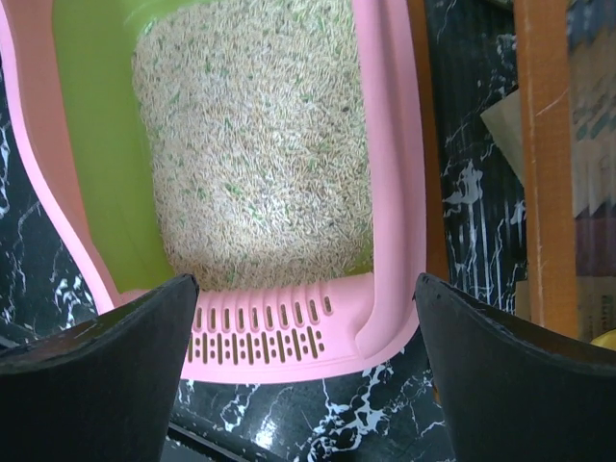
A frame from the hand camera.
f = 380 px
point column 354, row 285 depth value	28.7cm
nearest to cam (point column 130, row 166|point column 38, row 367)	point column 38, row 367
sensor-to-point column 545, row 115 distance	19.0cm
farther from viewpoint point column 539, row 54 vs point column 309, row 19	point column 309, row 19
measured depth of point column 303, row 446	41.4cm
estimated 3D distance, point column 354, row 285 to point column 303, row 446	23.7cm
